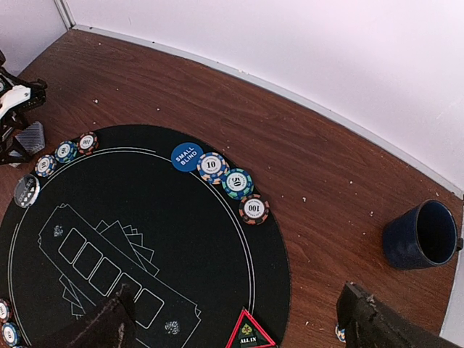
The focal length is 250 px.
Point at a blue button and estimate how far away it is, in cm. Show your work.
Position in the image: (185, 155)
Edge pixels: (179, 170), (192, 142)
Span in pixels = √((192 - 179)² + (170 - 142)²) = 31 px
True span ≈ 4.6 cm
Depth = focal length × true span / span in pixels = 250 × 4.6 / 31 = 37.1 cm
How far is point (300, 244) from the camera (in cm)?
31.3
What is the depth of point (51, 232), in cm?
29.7
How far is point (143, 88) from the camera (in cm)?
42.4
